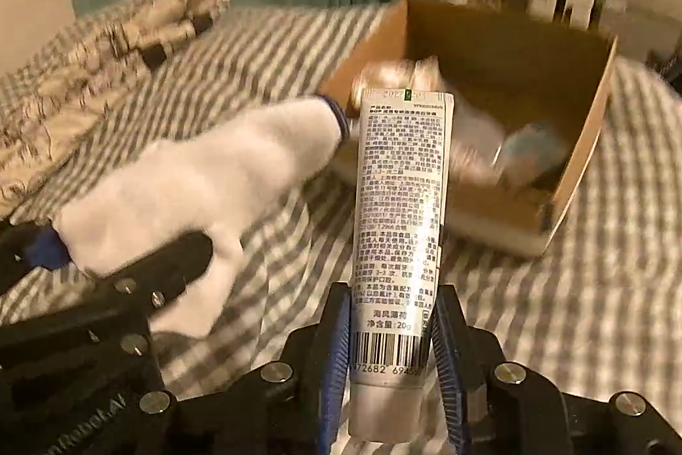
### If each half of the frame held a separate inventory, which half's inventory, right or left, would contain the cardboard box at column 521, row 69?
right

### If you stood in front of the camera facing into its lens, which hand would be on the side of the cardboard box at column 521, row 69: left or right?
left

